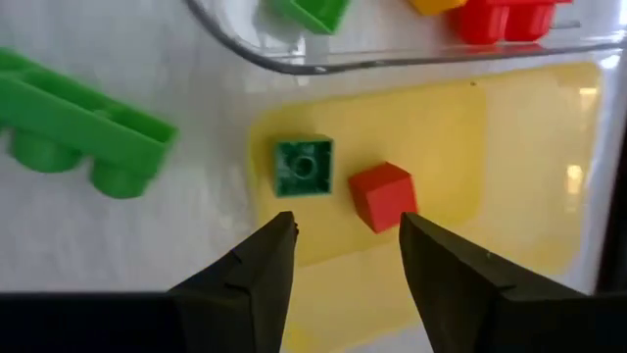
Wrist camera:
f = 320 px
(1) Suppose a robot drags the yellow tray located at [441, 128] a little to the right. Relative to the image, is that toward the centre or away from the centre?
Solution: away from the centre
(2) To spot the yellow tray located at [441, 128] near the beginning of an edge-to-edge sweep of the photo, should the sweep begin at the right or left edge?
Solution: right
